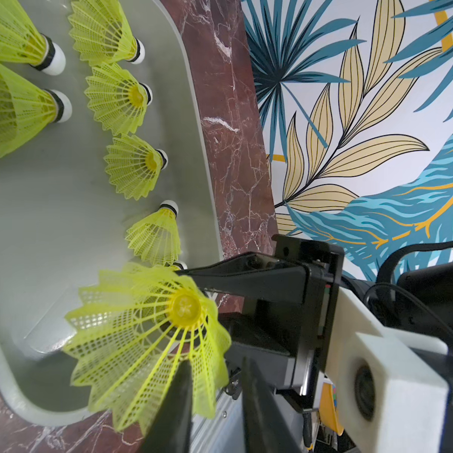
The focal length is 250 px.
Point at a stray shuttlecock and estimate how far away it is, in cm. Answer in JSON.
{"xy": [120, 98], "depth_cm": 29.9}
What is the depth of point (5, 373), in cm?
15.6
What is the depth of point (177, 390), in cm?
7.6
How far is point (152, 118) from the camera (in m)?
0.34
